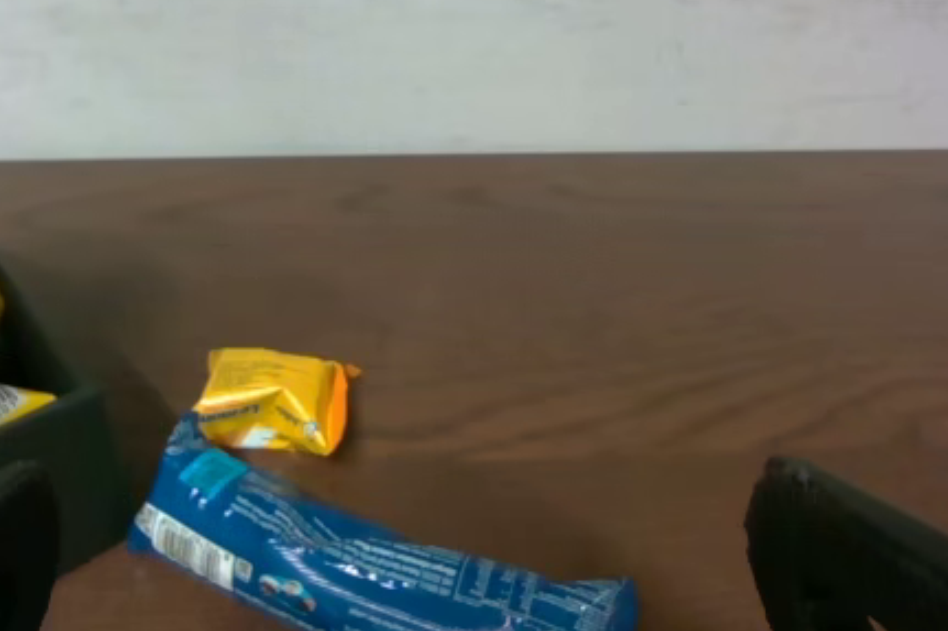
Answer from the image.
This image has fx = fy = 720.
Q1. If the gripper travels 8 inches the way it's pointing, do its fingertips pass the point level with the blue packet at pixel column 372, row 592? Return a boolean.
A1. True

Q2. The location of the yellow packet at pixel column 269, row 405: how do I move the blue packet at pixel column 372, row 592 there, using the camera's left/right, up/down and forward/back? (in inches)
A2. 1.9 inches to the left, then 1.6 inches up, then 3.4 inches forward.

